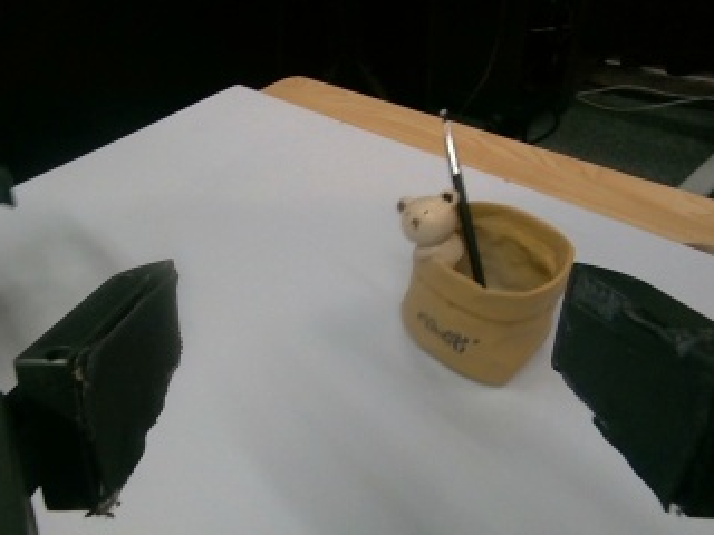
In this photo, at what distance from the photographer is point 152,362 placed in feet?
0.261

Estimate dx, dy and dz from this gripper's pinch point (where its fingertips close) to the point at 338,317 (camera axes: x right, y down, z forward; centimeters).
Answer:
(-1.3, 2.7, 21.3)

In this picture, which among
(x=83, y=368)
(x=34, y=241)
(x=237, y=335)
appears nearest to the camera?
(x=83, y=368)

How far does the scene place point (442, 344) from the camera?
275mm

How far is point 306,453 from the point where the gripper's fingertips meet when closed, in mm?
174

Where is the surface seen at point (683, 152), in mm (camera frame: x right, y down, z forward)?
(996, -352, 1560)

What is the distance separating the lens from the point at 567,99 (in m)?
1.723

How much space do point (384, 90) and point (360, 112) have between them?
106.7cm

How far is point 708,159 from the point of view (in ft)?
5.015

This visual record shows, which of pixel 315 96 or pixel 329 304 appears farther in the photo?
pixel 315 96

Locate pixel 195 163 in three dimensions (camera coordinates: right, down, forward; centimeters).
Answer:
(-16.8, -10.8, 49.1)

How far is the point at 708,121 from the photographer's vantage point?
1677mm

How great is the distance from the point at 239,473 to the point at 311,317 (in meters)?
0.112

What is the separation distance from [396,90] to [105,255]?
142.4cm

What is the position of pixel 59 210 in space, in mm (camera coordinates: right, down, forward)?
(-289, -55, 447)

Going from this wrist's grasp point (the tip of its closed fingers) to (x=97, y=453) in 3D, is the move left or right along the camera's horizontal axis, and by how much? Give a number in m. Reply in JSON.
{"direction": "left", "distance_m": 0.036}

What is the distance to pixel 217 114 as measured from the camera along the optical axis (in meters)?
0.572

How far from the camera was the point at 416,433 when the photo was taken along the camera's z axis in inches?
10.33

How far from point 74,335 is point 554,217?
1.239 ft

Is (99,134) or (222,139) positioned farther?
(99,134)

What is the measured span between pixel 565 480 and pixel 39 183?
0.539 meters

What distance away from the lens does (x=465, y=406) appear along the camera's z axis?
0.273m

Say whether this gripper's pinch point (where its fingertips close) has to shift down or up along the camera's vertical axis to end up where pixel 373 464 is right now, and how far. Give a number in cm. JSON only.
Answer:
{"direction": "down", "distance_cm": 9.6}

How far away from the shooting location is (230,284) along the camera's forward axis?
1.168 ft

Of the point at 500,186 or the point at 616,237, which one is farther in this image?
the point at 500,186

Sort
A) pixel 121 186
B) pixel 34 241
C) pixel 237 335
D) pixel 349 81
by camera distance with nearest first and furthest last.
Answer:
pixel 237 335 < pixel 34 241 < pixel 121 186 < pixel 349 81

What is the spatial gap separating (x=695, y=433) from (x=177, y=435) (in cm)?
26.0
